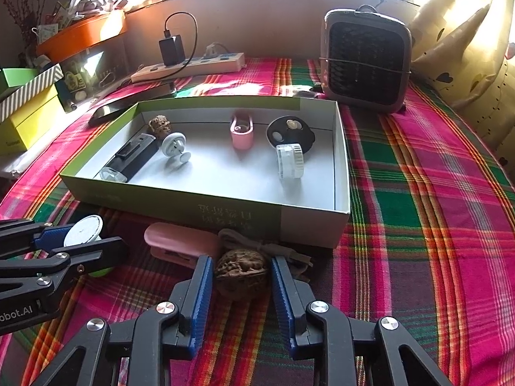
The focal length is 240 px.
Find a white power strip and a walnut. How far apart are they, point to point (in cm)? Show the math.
White power strip: pixel (220, 64), depth ≈ 40.3 cm
Walnut: pixel (241, 272), depth ≈ 11.4 cm
Gap in the image plane ≈ 30.7 cm
Depth gap = 40.3 - 11.4 = 28.9 cm
Straight-line distance = sqrt(gap in the image plane^2 + depth gap^2) = sqrt(30.7^2 + 28.9^2) = 42.2 cm
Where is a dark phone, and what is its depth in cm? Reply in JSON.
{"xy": [109, 112], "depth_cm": 32.9}
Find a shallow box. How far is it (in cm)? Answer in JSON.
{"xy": [226, 187], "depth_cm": 18.9}
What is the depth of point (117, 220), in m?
0.18
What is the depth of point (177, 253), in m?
0.13
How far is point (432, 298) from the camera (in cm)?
10.5
